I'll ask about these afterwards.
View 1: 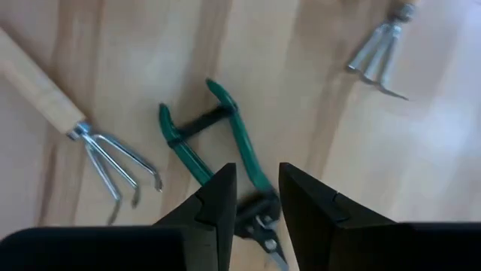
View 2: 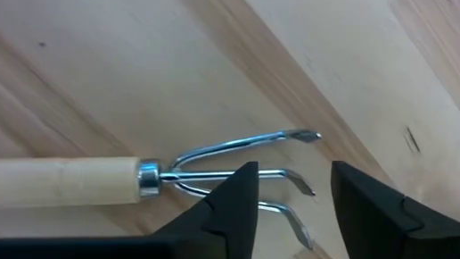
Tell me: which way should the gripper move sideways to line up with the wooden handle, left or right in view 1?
Left
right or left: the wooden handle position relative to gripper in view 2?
Left
